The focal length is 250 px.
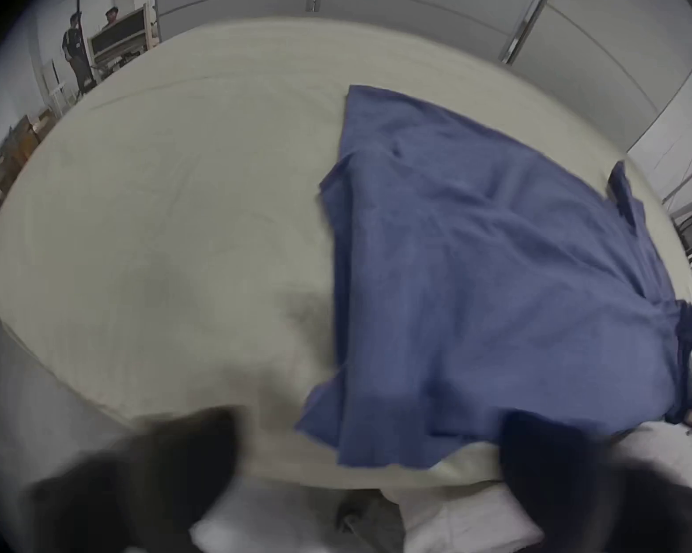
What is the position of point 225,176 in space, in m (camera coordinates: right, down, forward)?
(-0.091, -0.075, 0.167)

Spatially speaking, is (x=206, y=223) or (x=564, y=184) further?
(x=564, y=184)

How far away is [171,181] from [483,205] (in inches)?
9.72

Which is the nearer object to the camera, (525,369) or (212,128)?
(525,369)

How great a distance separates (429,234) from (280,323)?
0.109 metres

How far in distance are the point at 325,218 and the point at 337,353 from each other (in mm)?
86

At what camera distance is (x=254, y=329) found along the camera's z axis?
13.8 cm

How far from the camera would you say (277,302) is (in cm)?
14.4

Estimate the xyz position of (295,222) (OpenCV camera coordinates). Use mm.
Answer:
(-33, -34, 157)

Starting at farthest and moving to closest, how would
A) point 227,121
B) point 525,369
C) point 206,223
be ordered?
point 227,121 > point 206,223 > point 525,369

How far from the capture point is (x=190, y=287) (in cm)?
13.8

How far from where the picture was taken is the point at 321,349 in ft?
0.449

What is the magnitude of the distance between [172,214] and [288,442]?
0.171m

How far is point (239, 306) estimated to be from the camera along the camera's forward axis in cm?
13.9

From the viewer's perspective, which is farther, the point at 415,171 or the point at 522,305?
the point at 415,171

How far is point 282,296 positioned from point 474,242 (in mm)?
135

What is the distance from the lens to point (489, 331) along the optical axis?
0.123 m

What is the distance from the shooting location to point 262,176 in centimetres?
16.9

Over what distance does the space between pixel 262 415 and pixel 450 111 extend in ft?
1.056

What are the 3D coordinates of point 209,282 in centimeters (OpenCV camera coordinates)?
(-8.2, 0.3, 13.8)

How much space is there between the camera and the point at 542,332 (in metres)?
0.125

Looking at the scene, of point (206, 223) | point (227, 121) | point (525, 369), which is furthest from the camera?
point (227, 121)

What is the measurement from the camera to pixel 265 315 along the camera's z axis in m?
0.140
